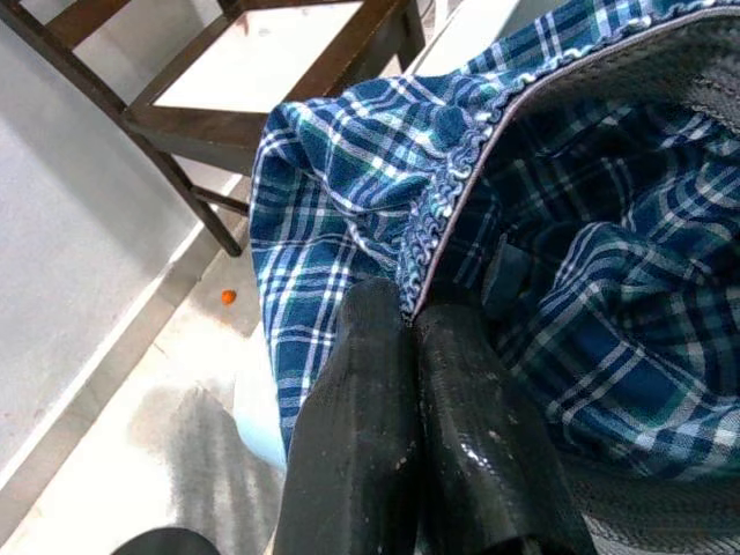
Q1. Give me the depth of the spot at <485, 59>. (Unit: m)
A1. 0.145 m.

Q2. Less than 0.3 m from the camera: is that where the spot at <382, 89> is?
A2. Yes.

